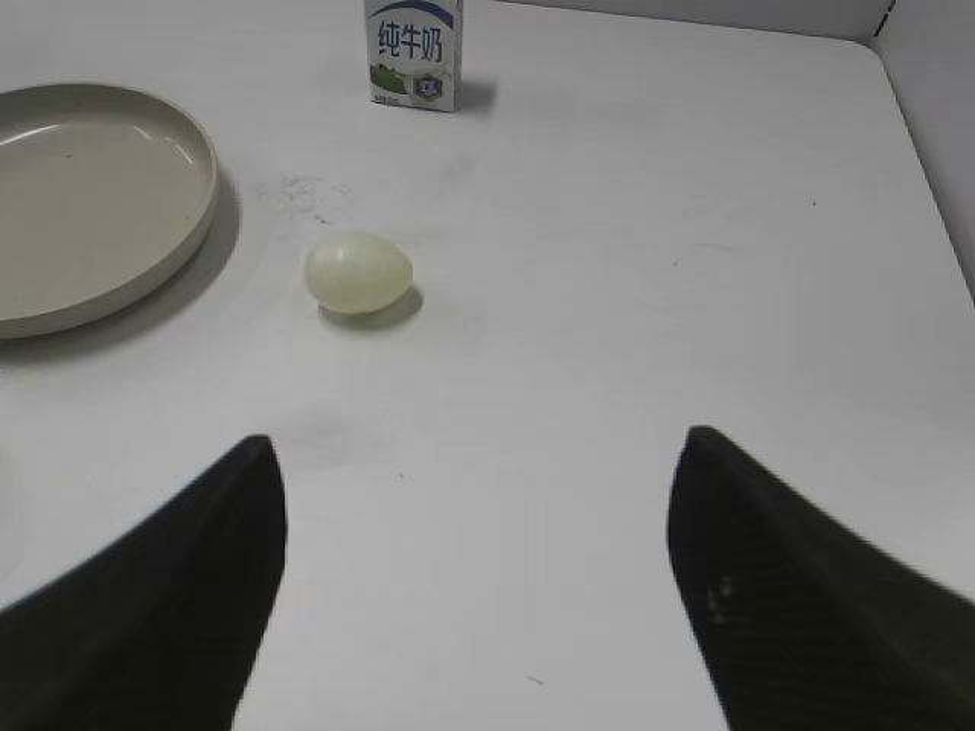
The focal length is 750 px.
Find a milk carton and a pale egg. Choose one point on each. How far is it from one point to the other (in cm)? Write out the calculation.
Milk carton: pixel (412, 51), depth: about 51.8 cm
Pale egg: pixel (360, 271), depth: about 37.4 cm
Gap across the image: about 16.5 cm
Depth gap = 51.8 - 37.4 = 14.4 cm
Distance = sqrt(gap across the image^2 + depth gap^2) = sqrt(16.5^2 + 14.4^2) = 21.9 cm
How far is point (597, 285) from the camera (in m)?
0.440
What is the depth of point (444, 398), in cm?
39.0
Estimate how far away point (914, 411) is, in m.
0.387
